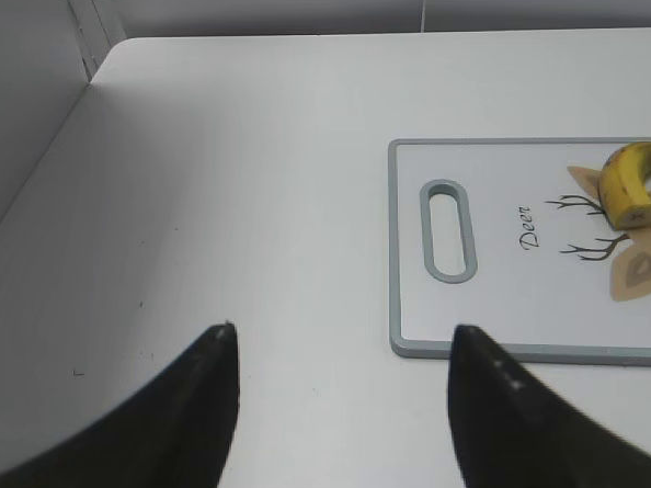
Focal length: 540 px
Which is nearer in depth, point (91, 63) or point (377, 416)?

point (377, 416)

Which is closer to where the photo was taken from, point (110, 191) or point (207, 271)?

point (207, 271)

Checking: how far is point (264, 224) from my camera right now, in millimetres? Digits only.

471

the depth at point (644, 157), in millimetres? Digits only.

447

